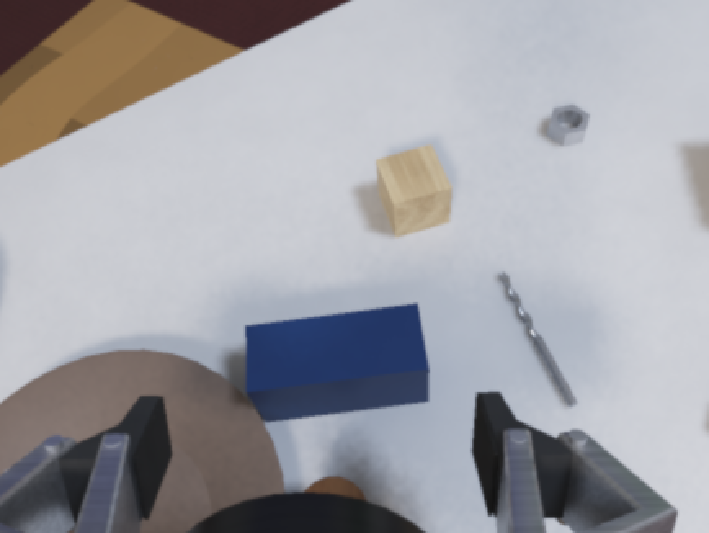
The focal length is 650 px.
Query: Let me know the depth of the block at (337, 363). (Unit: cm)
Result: 25.7 cm from the camera.
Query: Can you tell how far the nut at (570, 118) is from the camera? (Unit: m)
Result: It's about 0.356 m away.
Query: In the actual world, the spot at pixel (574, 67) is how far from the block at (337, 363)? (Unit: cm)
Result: I'd say 23.9 cm.
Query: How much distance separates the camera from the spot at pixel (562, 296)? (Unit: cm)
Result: I'd say 30.6 cm.
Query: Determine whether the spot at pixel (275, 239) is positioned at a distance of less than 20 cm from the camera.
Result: No
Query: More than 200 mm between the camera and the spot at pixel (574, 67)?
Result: Yes
